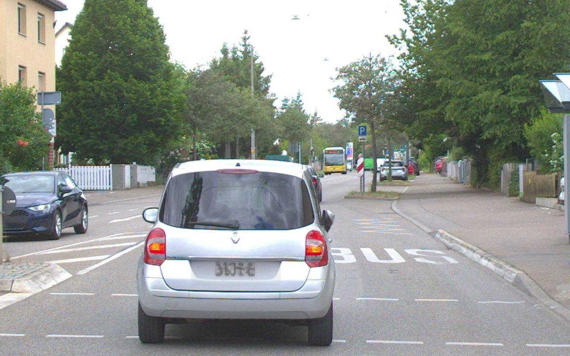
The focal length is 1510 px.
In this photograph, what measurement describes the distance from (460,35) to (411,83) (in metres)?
4.05

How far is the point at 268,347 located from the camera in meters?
12.9

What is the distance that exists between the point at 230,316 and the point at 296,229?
879 mm

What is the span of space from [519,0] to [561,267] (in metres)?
37.1

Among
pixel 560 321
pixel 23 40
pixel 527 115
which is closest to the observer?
pixel 560 321

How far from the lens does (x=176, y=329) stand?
12.4 metres

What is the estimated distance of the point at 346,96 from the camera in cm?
6124

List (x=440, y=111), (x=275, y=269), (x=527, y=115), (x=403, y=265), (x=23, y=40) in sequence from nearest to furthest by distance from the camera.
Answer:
(x=275, y=269) < (x=403, y=265) < (x=527, y=115) < (x=440, y=111) < (x=23, y=40)

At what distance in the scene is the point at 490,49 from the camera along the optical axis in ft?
188

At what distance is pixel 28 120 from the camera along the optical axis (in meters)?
52.5

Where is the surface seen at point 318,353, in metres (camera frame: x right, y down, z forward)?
(0.28, 1.43, 12.43)

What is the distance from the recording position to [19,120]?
53102mm

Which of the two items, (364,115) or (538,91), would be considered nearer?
(538,91)

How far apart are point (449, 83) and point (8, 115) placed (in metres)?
17.8

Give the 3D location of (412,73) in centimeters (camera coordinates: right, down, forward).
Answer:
(502, -409, 5960)

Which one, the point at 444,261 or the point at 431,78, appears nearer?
the point at 444,261

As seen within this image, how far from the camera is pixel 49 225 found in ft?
100

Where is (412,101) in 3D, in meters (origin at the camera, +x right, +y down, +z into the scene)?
(5.20, -3.08, 61.36)

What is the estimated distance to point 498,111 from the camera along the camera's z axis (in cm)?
5697

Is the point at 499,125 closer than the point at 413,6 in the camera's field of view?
Yes

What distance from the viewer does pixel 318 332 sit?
40.7 feet

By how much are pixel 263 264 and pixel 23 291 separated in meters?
6.32

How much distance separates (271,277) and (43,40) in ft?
194
